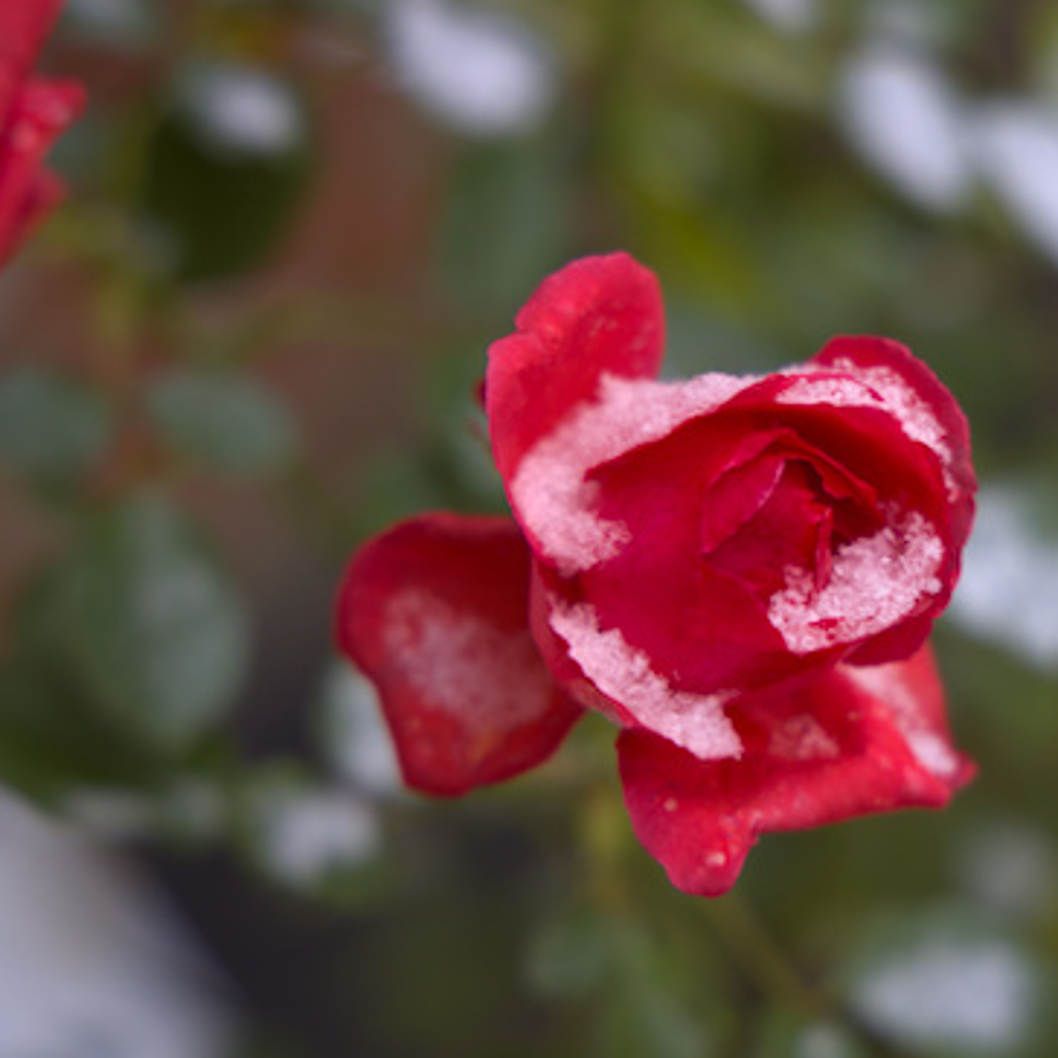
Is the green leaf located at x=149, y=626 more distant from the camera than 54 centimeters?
no
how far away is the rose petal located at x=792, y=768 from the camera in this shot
~19.0 centimeters
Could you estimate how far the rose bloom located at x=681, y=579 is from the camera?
~18.6 centimeters
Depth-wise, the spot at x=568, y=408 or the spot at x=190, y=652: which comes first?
the spot at x=568, y=408
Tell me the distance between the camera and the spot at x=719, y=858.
~18.2 centimeters
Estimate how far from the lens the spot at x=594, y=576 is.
~18.7 centimeters
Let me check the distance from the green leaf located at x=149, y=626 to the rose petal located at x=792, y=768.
~10.3 centimeters
